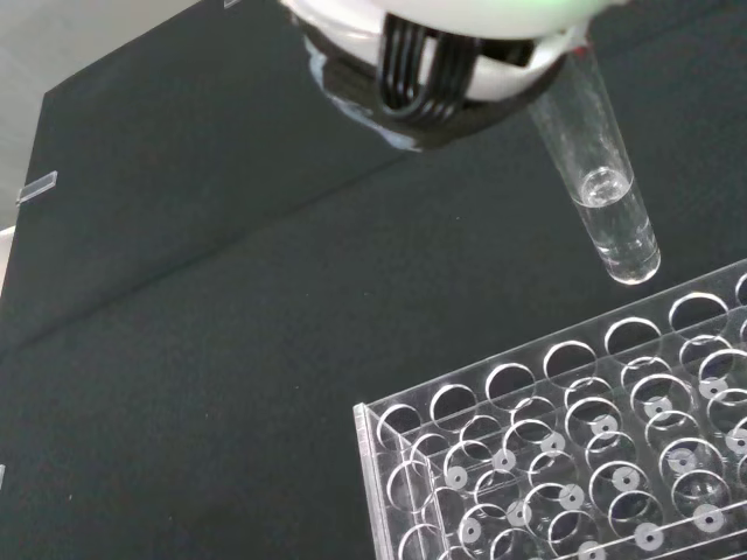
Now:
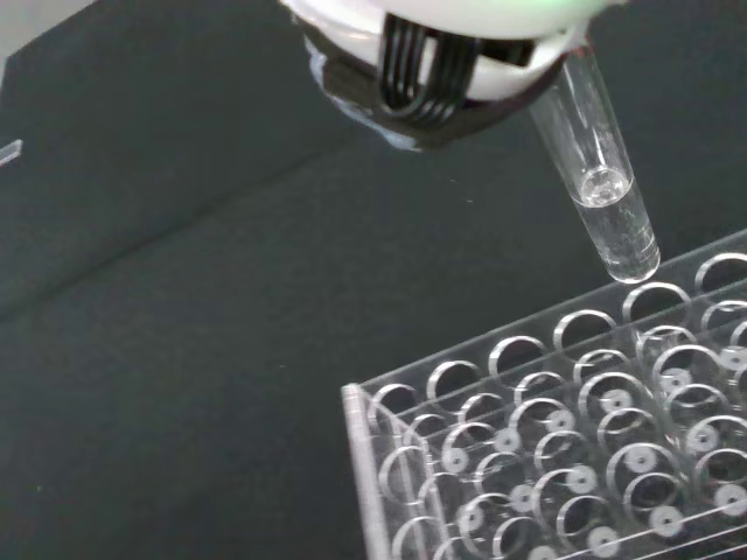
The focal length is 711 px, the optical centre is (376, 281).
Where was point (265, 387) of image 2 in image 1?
[281, 407]
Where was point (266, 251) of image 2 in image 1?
[284, 280]
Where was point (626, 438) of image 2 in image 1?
[607, 457]
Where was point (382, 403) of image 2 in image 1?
[388, 422]
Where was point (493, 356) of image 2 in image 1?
[488, 381]
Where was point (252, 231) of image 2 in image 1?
[271, 261]
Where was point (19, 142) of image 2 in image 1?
[55, 174]
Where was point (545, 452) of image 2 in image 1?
[536, 469]
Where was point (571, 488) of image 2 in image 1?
[561, 503]
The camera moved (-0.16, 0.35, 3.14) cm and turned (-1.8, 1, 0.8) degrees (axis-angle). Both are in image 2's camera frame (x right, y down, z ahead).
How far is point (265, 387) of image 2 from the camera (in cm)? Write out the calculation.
In image 1: (281, 407)
Lens distortion: small
Corrected for the turn = (281, 407) rotated by (1.8, -1, -0.8) degrees = (270, 386)
Shift in x = 270 - 265 = 5 px, too small to triangulate
Depth by eye ~ 37.2 cm
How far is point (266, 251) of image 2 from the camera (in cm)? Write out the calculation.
In image 1: (284, 280)
Lens distortion: small
Corrected for the turn = (284, 280) rotated by (1.8, -1, -0.8) degrees = (271, 259)
Shift in y = 259 - 251 = 8 px, too small to triangulate
Depth by eye ~ 42.1 cm
